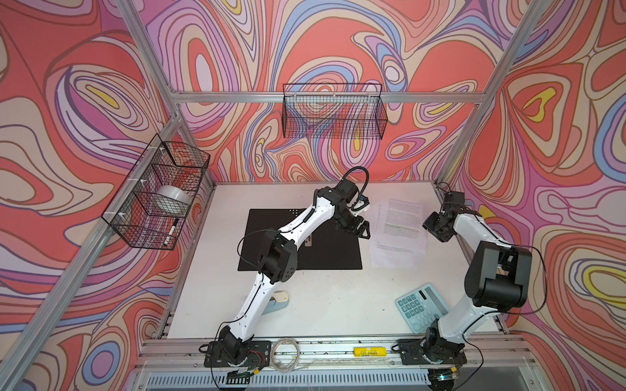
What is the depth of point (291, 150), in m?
1.134
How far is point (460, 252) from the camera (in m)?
0.992
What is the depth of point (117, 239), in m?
0.676
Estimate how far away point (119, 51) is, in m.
0.702
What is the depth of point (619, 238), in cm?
53.0
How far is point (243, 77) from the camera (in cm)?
88.9
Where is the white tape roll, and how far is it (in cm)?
(168, 195), 75.2 cm
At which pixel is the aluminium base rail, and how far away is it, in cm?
(156, 355), 75.5 cm
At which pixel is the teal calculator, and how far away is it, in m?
(422, 307), 0.823 m
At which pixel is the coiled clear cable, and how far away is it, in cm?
(281, 367), 72.7 cm
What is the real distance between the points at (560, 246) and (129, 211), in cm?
119.9
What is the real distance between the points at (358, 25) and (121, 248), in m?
1.008
